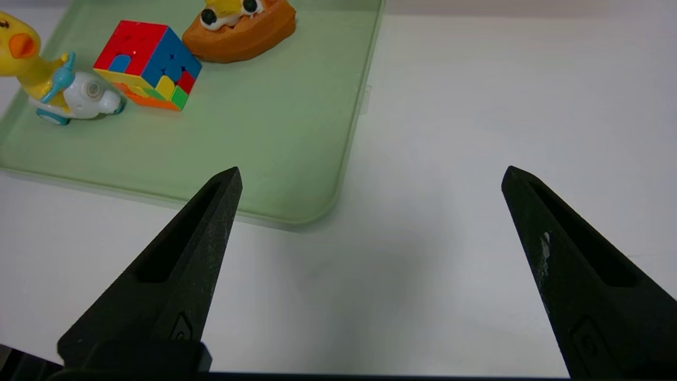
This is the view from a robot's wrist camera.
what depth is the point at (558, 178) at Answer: 24.7 cm
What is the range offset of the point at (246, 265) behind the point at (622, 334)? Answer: 20.4 cm
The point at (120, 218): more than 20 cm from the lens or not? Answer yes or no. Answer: Yes
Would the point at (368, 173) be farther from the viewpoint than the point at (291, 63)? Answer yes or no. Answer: No
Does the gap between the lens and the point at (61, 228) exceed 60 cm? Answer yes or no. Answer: No
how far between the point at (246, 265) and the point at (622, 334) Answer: 24.2 cm
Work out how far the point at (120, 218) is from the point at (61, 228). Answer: 6.2 cm
